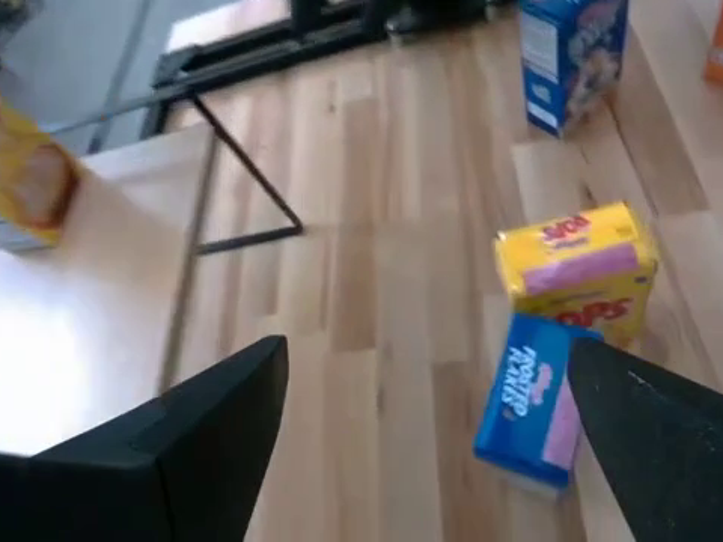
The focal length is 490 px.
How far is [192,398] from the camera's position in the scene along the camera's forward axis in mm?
76

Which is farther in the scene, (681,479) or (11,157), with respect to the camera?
(11,157)

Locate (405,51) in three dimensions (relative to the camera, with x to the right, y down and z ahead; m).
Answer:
(0.051, -0.247, 0.549)

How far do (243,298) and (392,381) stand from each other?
171 mm

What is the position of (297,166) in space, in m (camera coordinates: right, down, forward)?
(-0.067, -0.111, 0.522)

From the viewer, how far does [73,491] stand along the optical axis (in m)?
0.05

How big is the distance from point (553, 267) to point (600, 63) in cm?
23.2

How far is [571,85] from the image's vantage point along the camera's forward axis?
1.216 ft

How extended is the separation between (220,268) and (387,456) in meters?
0.25

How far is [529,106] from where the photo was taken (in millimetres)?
423

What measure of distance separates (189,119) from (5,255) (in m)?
0.32

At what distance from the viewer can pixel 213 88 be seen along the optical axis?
63.9cm

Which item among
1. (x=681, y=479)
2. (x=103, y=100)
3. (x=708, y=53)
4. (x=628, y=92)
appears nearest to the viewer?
(x=681, y=479)

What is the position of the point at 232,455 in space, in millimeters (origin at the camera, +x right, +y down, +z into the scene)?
(-21, 30, 80)

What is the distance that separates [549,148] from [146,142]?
12.93 inches

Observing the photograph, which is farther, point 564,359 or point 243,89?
point 243,89

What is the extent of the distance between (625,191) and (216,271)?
37.7 centimetres

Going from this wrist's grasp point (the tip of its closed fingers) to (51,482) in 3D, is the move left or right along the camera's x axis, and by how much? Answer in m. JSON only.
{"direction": "left", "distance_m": 0.044}

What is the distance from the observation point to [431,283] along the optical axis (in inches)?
15.75

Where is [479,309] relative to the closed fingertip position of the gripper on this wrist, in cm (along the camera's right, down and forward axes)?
(7.6, 1.0, 26.6)

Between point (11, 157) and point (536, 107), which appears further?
point (536, 107)

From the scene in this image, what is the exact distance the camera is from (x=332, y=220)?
469 millimetres

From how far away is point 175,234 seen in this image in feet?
1.02

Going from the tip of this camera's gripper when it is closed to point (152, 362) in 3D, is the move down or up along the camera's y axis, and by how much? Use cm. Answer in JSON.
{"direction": "down", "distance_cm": 2.9}

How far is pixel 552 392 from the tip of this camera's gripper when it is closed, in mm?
128

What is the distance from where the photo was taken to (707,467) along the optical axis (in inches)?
2.50

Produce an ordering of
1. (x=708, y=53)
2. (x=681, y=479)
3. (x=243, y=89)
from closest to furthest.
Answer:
(x=681, y=479) → (x=708, y=53) → (x=243, y=89)
